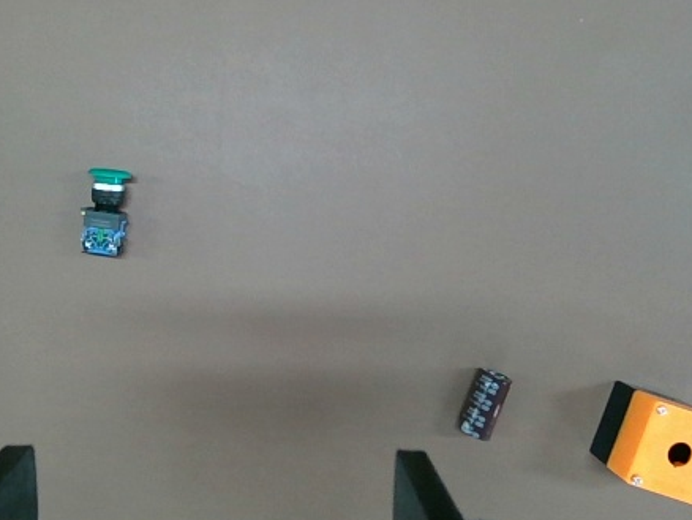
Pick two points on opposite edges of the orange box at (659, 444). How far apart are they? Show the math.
True span ≈ 8.2 cm
Edges: (643, 489), (676, 402)
Apparent span = √((676 - 643)² + (489 - 402)²) = 93 px
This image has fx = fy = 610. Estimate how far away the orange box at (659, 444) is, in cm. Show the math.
Distance = focal length · true span / apparent span = 610 · 8.2 / 93 = 53.8 cm
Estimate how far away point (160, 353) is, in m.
0.590
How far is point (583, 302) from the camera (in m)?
0.578
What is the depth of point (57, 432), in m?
0.597
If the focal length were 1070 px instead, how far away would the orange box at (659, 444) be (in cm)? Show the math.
Distance = focal length · true span / apparent span = 1070 · 8.2 / 93 = 94.3 cm
